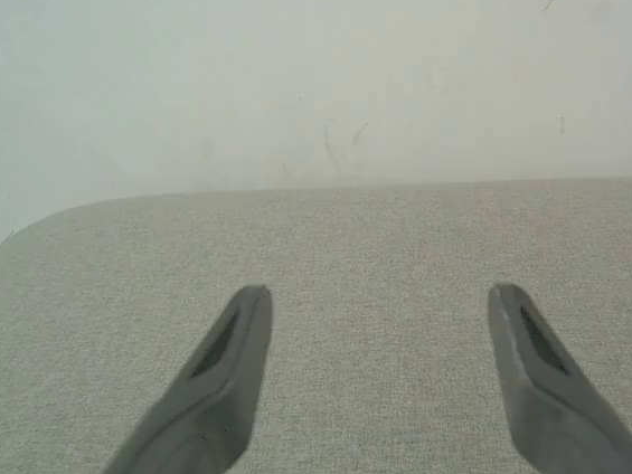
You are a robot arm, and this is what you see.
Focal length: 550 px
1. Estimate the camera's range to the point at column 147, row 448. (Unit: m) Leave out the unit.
0.074
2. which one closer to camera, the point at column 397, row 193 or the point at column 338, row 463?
point at column 338, row 463
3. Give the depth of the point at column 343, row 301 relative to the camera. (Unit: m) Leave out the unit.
0.346
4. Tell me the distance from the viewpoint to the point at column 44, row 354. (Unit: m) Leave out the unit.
0.364
